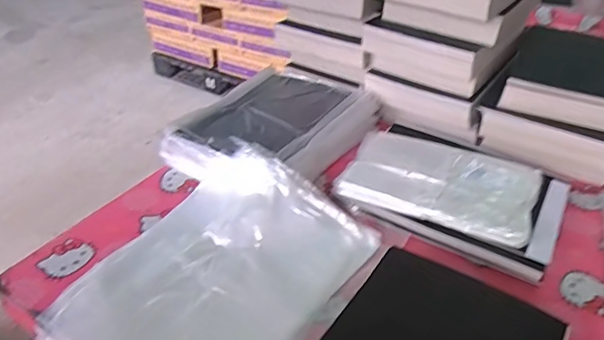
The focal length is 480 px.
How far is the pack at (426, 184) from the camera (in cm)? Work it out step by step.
Edges: (335, 178), (531, 230)
Actual size ≈ 38.6 cm
Apparent size = √((531 − 335)² + (230 − 178)²) = 203 px
Depth = focal length × actual size / apparent size = 480 × 38.6 / 203 = 91.3 cm
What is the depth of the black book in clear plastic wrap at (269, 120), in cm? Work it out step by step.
Edges: (172, 127), (379, 104)
Actual size ≈ 45.3 cm
Apparent size = √((379 − 172)² + (127 − 104)²) = 208 px
Depth = focal length × actual size / apparent size = 480 × 45.3 / 208 = 104.5 cm
